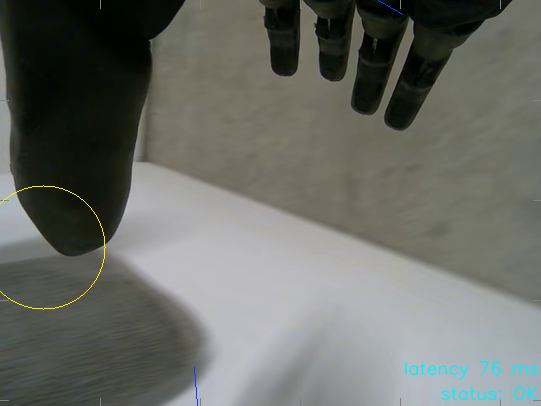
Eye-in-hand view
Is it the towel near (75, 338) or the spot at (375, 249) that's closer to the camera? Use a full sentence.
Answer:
Between the towel near (75, 338) and the spot at (375, 249), the one more in the foreground is the towel near (75, 338).
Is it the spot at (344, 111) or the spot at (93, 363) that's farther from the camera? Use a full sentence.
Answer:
Between the spot at (344, 111) and the spot at (93, 363), the object deeper in the scene is the spot at (344, 111).
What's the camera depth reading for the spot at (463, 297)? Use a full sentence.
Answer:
The image puts the spot at (463, 297) at a depth of 20.9 inches.
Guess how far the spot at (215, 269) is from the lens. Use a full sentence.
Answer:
The camera sees the spot at (215, 269) at a depth of 18.1 inches.
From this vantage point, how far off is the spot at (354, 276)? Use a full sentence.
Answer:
From the viewpoint of this photo, the spot at (354, 276) is 20.6 inches away.
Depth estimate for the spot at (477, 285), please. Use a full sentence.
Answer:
Seen from the camera, the spot at (477, 285) lies at a depth of 22.8 inches.
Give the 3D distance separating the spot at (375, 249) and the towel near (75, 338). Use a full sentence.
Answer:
The distance from the spot at (375, 249) to the towel near (75, 338) is 20.5 inches.
